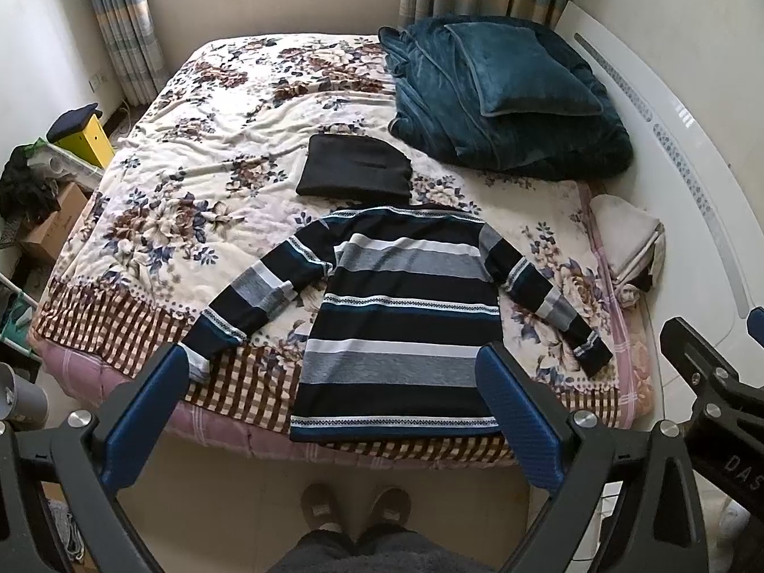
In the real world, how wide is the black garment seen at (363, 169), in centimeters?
around 29.3 cm

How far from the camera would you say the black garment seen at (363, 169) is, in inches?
around 37.0 in

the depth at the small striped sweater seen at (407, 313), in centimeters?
around 73.0 cm

